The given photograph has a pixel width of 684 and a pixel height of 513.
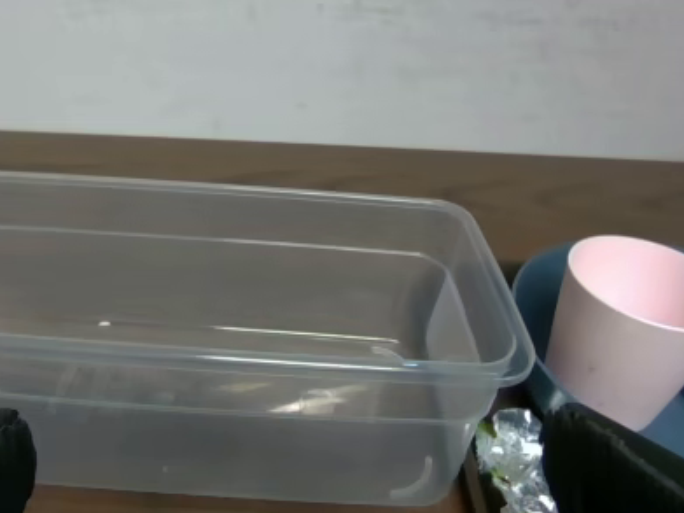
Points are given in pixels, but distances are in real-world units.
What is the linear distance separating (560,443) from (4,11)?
609mm

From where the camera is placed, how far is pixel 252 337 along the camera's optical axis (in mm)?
351

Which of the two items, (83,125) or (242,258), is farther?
(83,125)

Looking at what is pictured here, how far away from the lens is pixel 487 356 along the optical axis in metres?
0.249

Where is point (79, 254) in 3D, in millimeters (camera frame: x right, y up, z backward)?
(-154, 1, -319)

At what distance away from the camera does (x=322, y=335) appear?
358 mm

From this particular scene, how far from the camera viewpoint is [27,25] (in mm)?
516

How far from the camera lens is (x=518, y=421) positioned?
29.4 cm

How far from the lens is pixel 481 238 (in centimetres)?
29.0

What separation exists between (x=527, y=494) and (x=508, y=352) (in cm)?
7.5

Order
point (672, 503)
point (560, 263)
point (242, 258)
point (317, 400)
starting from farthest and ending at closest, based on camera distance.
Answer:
point (560, 263)
point (242, 258)
point (317, 400)
point (672, 503)

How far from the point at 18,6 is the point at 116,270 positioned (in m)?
0.354

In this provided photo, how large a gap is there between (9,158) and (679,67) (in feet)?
2.221

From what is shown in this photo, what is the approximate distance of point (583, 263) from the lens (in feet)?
1.014

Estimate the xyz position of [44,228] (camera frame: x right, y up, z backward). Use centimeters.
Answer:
(-17.1, 1.6, -30.9)

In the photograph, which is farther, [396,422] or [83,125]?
[83,125]

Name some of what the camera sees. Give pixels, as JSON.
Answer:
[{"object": "tub", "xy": [123, 331]}]

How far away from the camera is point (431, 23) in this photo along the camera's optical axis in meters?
0.553
